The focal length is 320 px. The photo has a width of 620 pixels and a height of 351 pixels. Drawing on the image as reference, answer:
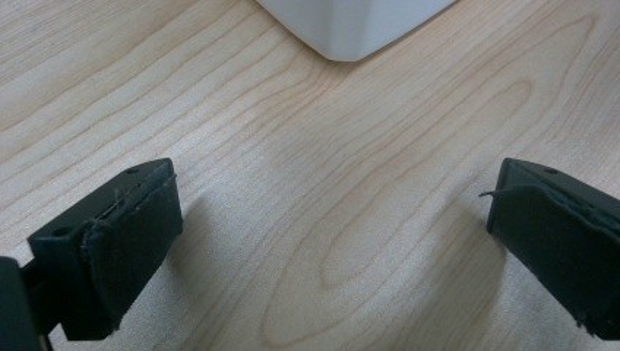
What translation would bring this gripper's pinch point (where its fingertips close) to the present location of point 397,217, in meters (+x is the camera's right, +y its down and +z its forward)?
(0.018, 0.011, -0.011)

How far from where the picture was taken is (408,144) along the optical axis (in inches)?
4.38

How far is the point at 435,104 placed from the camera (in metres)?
0.118

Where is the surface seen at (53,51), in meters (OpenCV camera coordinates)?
(-0.103, -0.050, 0.126)

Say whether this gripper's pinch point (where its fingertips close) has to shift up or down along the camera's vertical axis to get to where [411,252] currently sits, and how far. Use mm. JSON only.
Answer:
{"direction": "down", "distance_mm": 21}

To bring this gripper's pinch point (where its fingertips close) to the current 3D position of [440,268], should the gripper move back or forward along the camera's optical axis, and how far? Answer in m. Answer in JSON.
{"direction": "back", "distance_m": 0.017}

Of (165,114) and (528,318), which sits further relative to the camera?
(165,114)

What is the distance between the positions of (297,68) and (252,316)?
0.090m

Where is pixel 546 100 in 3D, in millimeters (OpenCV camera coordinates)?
(90, -29, 120)

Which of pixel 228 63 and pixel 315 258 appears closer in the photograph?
pixel 315 258

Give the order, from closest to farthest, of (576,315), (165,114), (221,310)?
(576,315) → (221,310) → (165,114)

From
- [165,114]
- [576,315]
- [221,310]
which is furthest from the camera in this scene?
[165,114]

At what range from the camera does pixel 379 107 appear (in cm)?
11.7

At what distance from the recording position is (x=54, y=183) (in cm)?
10.4

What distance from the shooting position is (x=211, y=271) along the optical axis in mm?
93

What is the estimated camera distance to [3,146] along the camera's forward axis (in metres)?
0.109

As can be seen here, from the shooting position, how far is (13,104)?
116 mm

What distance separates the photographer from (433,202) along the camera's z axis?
0.103 m

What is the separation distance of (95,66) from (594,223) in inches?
6.34

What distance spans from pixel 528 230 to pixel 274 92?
91 millimetres

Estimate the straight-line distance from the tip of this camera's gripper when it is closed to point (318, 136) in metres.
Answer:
0.017

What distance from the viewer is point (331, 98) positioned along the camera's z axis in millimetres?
119

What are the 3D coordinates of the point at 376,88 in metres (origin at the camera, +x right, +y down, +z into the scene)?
(0.025, -0.033, 0.121)

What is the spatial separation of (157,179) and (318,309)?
55 mm

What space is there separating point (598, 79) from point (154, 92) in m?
0.172

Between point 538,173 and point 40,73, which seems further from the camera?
point 40,73

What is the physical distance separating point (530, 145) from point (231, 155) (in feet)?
0.344
